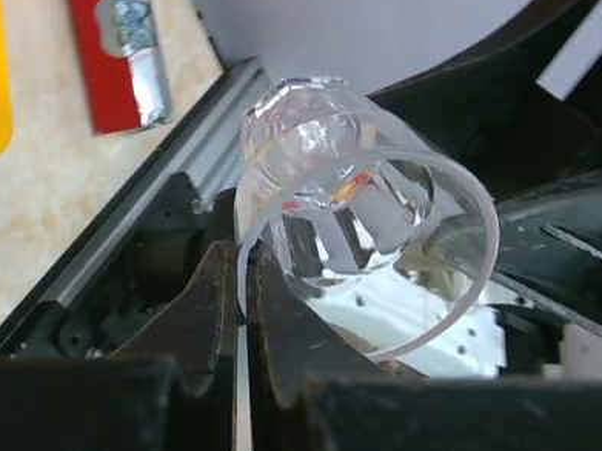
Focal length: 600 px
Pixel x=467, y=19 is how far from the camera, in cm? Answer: 60.1
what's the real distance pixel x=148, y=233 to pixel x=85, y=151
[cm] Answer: 8.2
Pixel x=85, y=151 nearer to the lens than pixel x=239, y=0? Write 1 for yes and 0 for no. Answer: 1
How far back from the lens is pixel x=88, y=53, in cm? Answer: 43.6
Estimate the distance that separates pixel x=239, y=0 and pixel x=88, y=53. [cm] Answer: 25.9
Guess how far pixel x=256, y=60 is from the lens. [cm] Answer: 69.0
